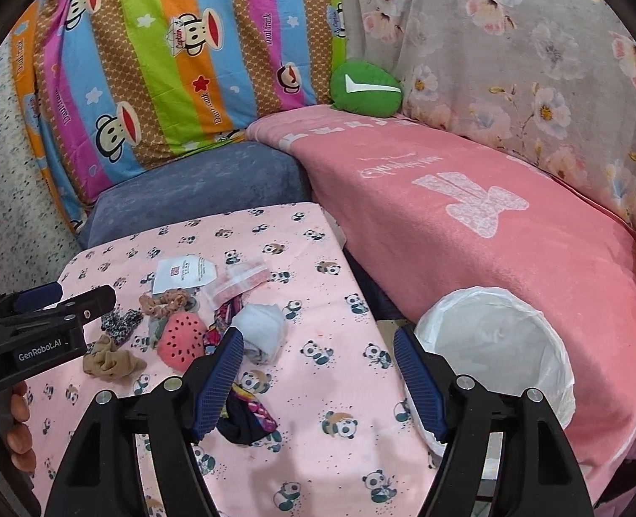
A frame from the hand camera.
**Question:** In this picture, how far from the camera is pixel (404, 397)?
**Answer:** 0.237m.

**Question:** is pixel (426, 126) more distant from the lens than pixel (220, 313)
Answer yes or no.
**Answer:** Yes.

**Question:** Estimate the true distance between pixel (310, 164) and pixel (426, 126).
**Answer:** 0.696m.

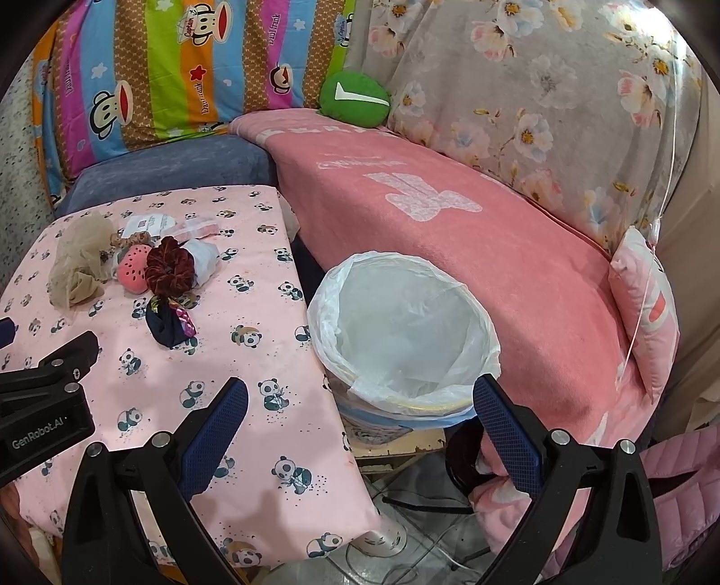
**Question:** In this picture, how far from the camera is pixel (252, 402)?
**Answer:** 0.244m.

**Question:** is pixel (186, 410) more distant from the lens than pixel (409, 135)
Answer yes or no.
**Answer:** No.

**Question:** Estimate the true distance between pixel (484, 393) and pixel (186, 410).
**Answer:** 0.258m.

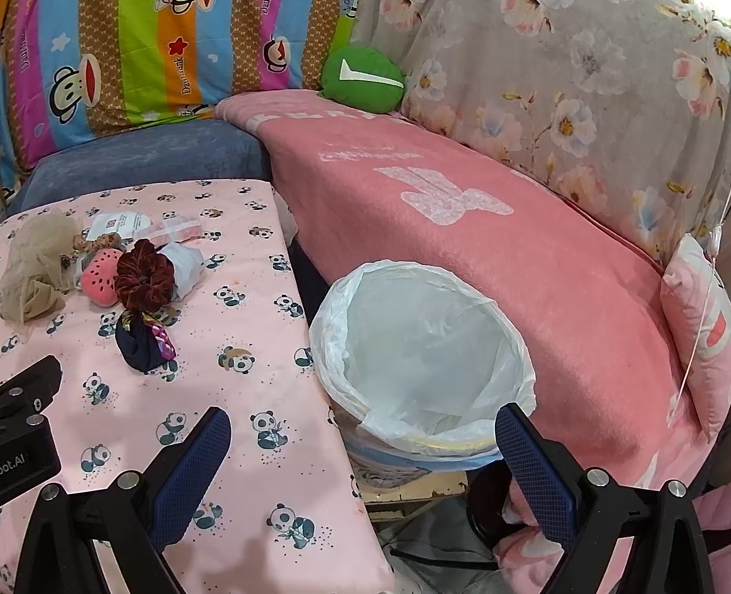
**Question:** In this picture, how far from the camera is pixel (490, 261)?
**Answer:** 0.462m.

**Question:** is pixel (225, 429) more distant from the lens than pixel (227, 475)
Answer yes or no.
**Answer:** No.

**Question:** Estimate the true distance between pixel (227, 475) and pixel (490, 261).
**Answer:** 0.431m.

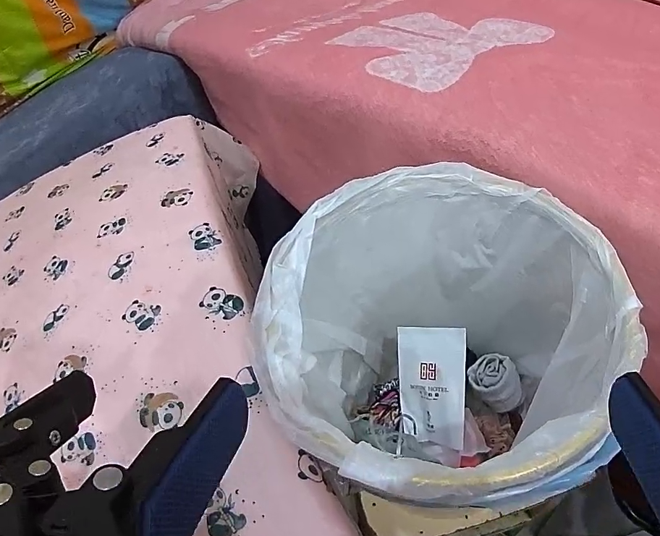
**Question:** In this picture, how far from the camera is pixel (464, 527)?
**Answer:** 0.391m.

**Question:** is pixel (530, 137) more distant from the lens than pixel (412, 390)
Answer yes or no.
**Answer:** No.

**Question:** Estimate the true distance between pixel (192, 95) and pixel (530, 137).
**Answer:** 0.722m.

